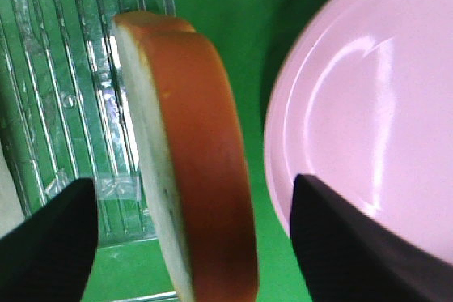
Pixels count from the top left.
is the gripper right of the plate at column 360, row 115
No

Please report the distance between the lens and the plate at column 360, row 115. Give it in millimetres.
226 mm

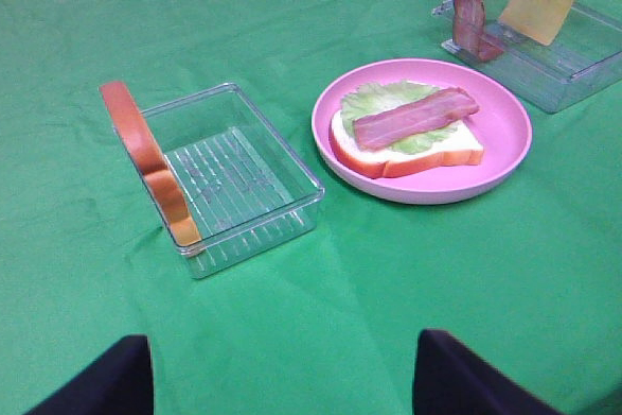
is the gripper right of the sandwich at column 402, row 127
No

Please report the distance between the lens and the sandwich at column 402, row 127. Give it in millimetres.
502 mm

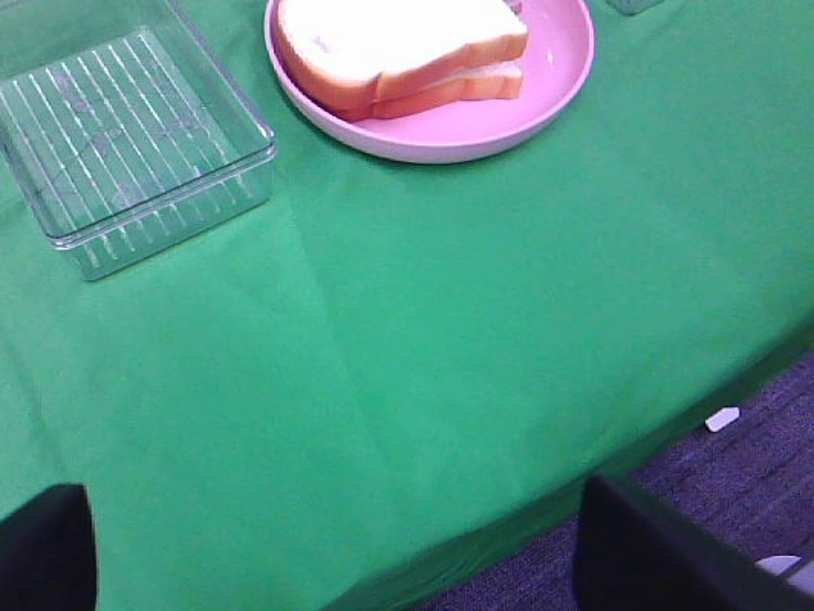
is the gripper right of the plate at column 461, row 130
No

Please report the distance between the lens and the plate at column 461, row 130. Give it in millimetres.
480 mm

